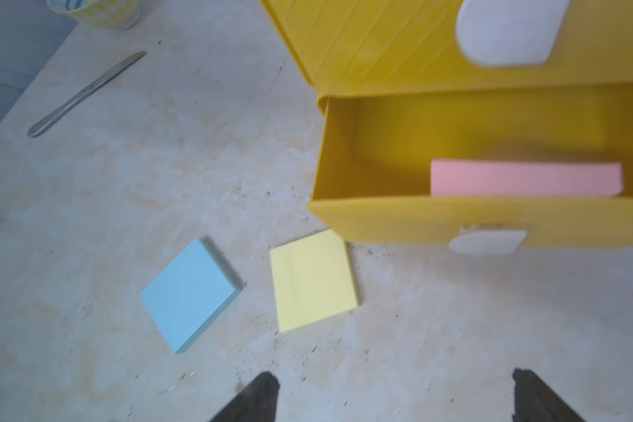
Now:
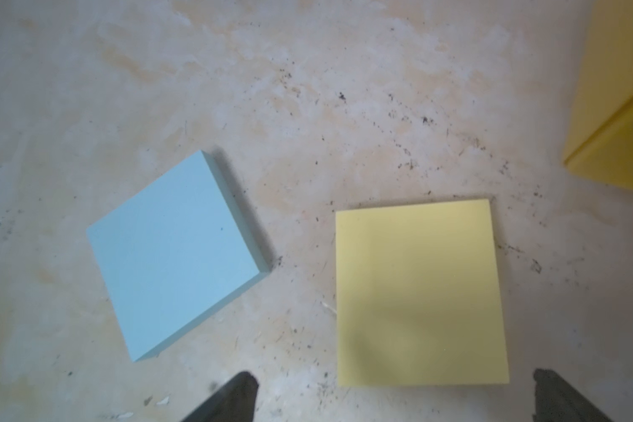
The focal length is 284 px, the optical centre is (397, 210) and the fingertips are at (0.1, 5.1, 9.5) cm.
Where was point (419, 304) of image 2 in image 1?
[314, 283]
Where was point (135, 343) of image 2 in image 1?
[173, 345]
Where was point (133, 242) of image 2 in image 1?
[166, 294]
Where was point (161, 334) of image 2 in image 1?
[187, 335]
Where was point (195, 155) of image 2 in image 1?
[194, 241]
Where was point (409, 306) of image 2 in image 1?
[309, 285]
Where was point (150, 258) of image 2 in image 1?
[176, 299]
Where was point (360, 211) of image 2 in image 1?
[281, 247]
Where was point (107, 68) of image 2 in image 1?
[137, 207]
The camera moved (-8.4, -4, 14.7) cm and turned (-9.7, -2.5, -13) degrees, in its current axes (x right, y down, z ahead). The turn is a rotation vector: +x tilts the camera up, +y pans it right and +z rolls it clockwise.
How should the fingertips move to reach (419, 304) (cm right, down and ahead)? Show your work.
In image 1: (314, 283)
Lens distortion: small
Corrected for the turn = (314, 283) rotated by (9.7, 2.5, 13) degrees = (321, 215)
Shift in x = 321 - 419 = -98 px
Pixels from centre = 321 - 397 = -76 px
Depth = (focal length · move right - pixels from centre · move ahead) / shift = (284 · (-8.4) - (-76) · 14.7) / (-98) = (-2385.6 - (-1117.2)) / (-98) = -1268.4 / (-98) = 12.9 cm
Right of the camera ≈ 1.0 cm
Down from the camera ≈ 4.0 cm
From the fingertips = (right, down, depth) - fingertips = (1.0, 4.0, 12.9) - (0.1, 5.1, 9.5) = (0.9, -1.1, 3.4) cm
Would closing now pinch that exact spot? no
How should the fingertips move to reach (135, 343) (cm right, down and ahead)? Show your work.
In image 1: (173, 345)
Lens distortion: small, but non-square pixels can throw off triangulation
Depth by eye ≈ 14.1 cm
Right of the camera ≈ -13.1 cm
Down from the camera ≈ 6.1 cm
From the fingertips = (right, down, depth) - fingertips = (-13.1, 6.1, 14.1) - (0.1, 5.1, 9.5) = (-13.2, 1.0, 4.6) cm
Would closing now pinch that exact spot? no
